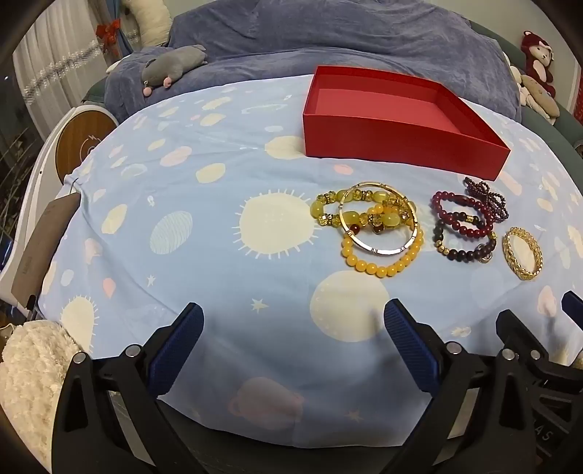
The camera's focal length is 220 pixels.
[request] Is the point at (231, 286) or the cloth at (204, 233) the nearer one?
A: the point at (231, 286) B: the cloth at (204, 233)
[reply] A: the point at (231, 286)
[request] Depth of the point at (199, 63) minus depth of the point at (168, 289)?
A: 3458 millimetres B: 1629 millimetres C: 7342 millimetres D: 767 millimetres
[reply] D: 767 millimetres
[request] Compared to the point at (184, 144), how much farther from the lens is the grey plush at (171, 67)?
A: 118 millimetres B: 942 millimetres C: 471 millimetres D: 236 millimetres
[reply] C: 471 millimetres
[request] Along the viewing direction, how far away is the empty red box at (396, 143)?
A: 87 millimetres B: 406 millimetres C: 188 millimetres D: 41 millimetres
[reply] C: 188 millimetres
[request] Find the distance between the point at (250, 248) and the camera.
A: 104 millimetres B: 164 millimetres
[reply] B: 164 millimetres
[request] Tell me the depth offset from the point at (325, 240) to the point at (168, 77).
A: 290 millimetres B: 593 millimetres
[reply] B: 593 millimetres
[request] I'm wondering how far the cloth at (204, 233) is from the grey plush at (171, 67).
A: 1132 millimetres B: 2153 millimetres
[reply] A: 1132 millimetres
